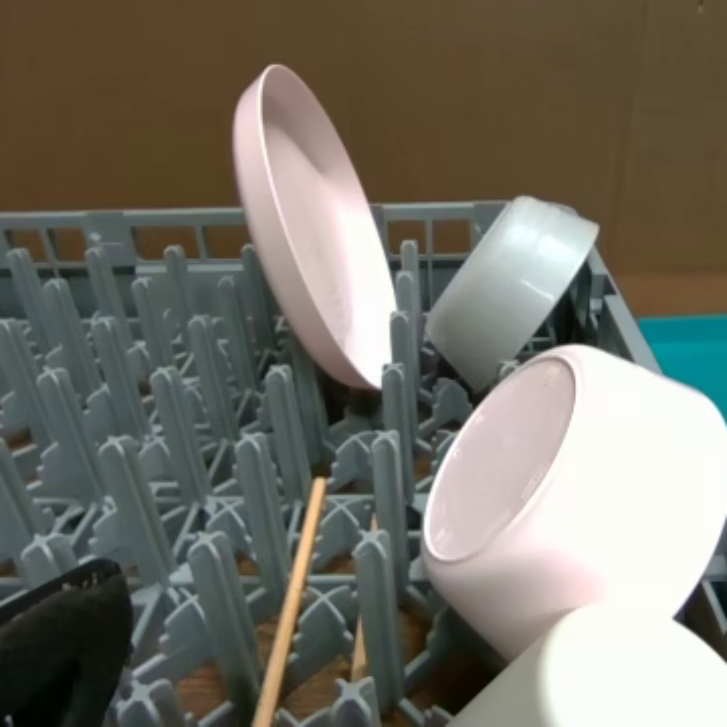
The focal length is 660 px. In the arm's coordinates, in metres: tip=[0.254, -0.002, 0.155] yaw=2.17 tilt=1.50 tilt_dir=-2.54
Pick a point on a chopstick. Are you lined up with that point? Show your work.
Chopstick: pixel (293, 596)
Going straight down, the gripper lands: below the image
Error right in the image ≈ -0.063 m
Error up in the image ≈ 0.119 m
Image right, in the arm's axes = (cos(yaw), sin(yaw)) = (cos(2.17), sin(2.17)) = (-0.564, 0.826)
Image up, in the arm's axes = (-sin(yaw), cos(yaw)) = (-0.826, -0.564)
Move = error right * image right + error up * image up = -0.063 * (-0.564, 0.826) + 0.119 * (-0.826, -0.564) = (-0.063, -0.119) m
New position = tip + move = (0.254, -0.002) + (-0.063, -0.119) = (0.191, -0.121) m
Distance to move = sqrt((-0.063)^2 + (-0.119)^2) = 0.135 m
Lined up (within 0.02 m)? 0.135 >= 0.02, so no
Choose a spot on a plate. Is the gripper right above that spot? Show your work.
Plate: pixel (314, 223)
Going straight down, the gripper lands: below the image
Error right in the image ≈ -0.081 m
Error up in the image ≈ 0.324 m
Image right, in the arm's axes = (cos(yaw), sin(yaw)) = (cos(2.17), sin(2.17)) = (-0.564, 0.826)
Image up, in the arm's axes = (-sin(yaw), cos(yaw)) = (-0.826, -0.564)
Move = error right * image right + error up * image up = -0.081 * (-0.564, 0.826) + 0.324 * (-0.826, -0.564) = (-0.222, -0.250) m
New position = tip + move = (0.254, -0.002) + (-0.222, -0.250) = (0.032, -0.252) m
Distance to move = sqrt((-0.222)^2 + (-0.250)^2) = 0.334 m
Lined up (within 0.02 m)? 0.334 >= 0.02, so no
